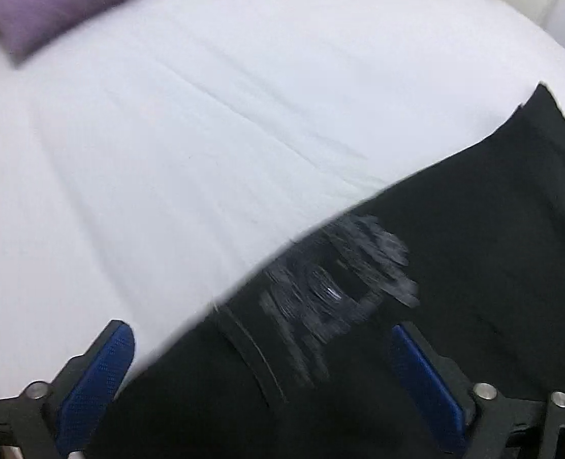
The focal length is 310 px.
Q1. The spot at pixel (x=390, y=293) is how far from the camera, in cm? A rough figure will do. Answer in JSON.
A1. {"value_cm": 19}

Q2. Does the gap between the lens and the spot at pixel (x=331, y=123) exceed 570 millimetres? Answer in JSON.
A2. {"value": false}

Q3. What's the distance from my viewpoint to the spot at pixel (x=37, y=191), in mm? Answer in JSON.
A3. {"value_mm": 233}

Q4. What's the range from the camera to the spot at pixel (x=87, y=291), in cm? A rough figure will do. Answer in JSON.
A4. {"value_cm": 20}

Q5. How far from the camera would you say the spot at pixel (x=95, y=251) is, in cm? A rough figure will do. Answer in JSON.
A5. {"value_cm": 21}

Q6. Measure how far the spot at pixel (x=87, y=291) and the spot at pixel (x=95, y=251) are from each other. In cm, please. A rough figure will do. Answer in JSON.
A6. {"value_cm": 3}

